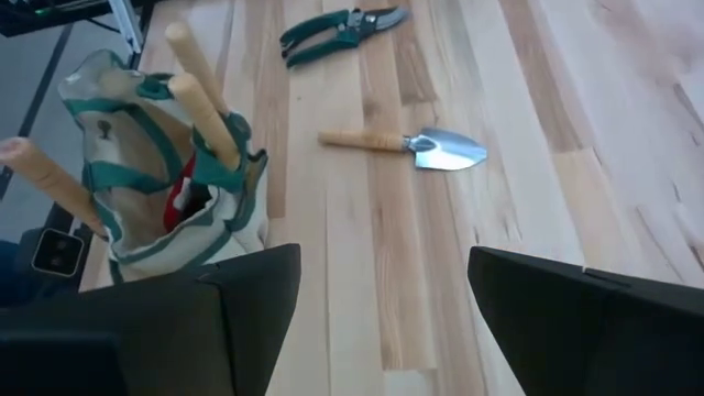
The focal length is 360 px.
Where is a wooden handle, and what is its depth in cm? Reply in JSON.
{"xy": [23, 157], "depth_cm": 18.9}
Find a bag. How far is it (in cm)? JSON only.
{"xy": [182, 207], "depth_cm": 27.2}
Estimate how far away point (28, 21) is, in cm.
58.6
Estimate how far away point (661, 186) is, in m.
0.30
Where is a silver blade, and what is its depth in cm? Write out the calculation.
Location: (448, 152)
Edges: (408, 146), (486, 153)
Apparent size = √((486 - 408)² + (153 - 146)²) = 78 px
Real size ≈ 7.6 cm
Distance = focal length × real size / apparent size = 360 × 7.6 / 78 = 35.1 cm
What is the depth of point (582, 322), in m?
0.07
